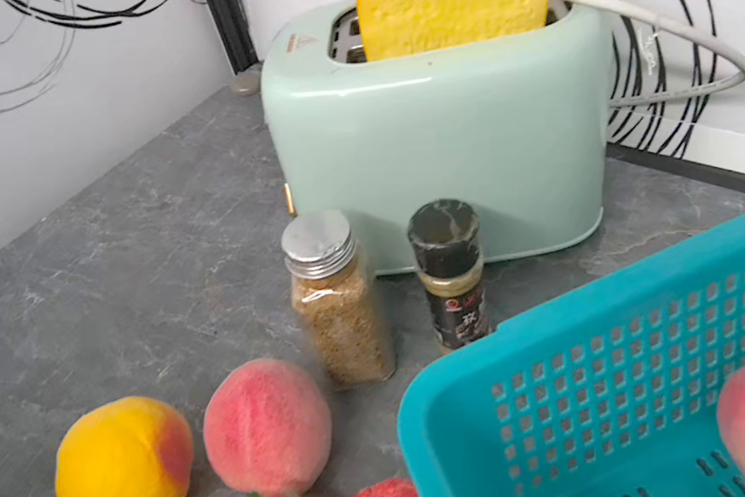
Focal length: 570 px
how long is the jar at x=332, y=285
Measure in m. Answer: roughly 0.114 meters
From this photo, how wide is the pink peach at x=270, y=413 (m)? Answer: roughly 0.072 meters
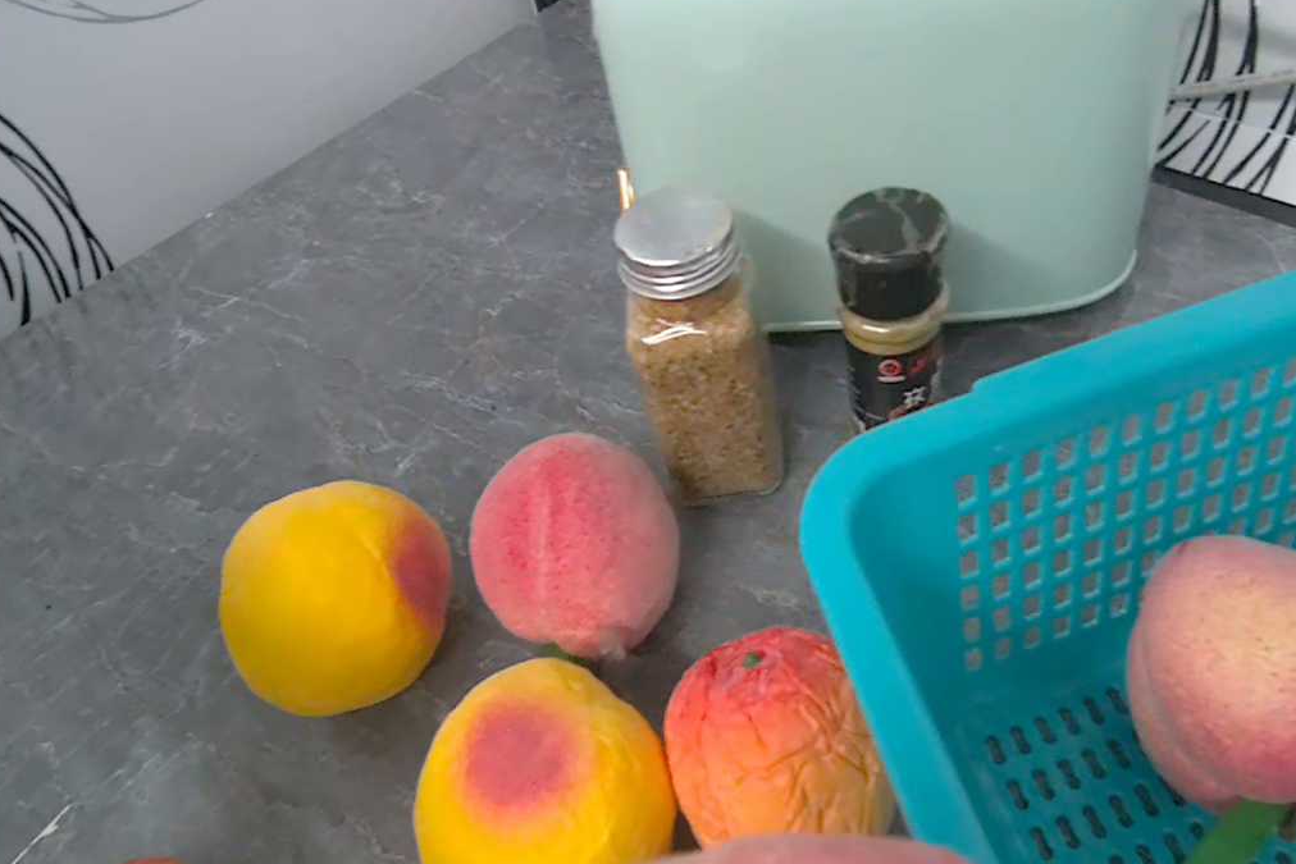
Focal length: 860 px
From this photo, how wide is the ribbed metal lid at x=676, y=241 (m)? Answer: roughly 0.039 meters
